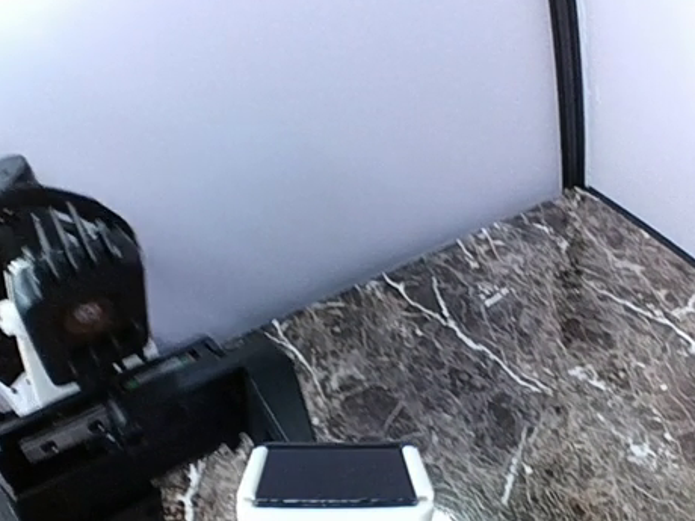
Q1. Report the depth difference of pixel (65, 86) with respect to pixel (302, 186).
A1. -16.7 centimeters.

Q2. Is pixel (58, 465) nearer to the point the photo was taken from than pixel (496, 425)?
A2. Yep.

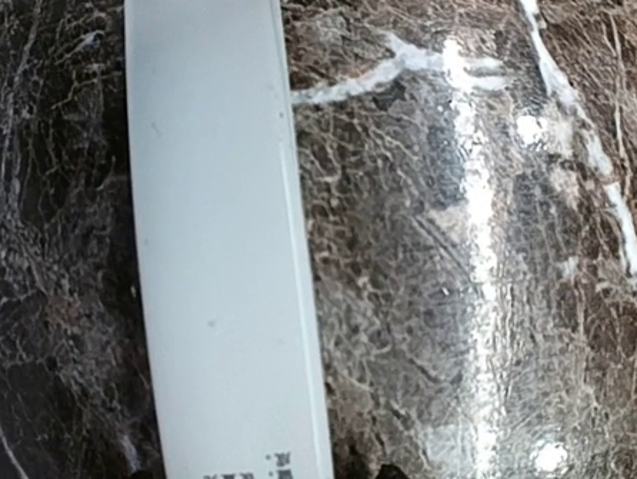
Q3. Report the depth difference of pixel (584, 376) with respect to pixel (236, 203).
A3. 3.0 centimeters.

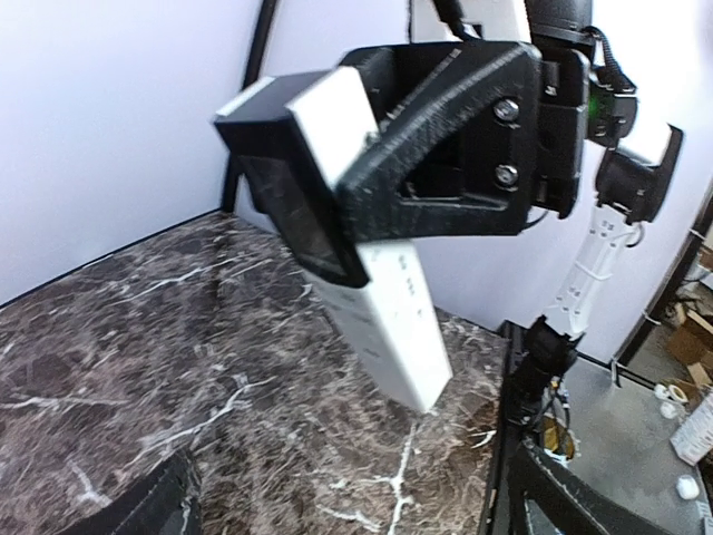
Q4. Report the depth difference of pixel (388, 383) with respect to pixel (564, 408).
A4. -38.0 centimeters.

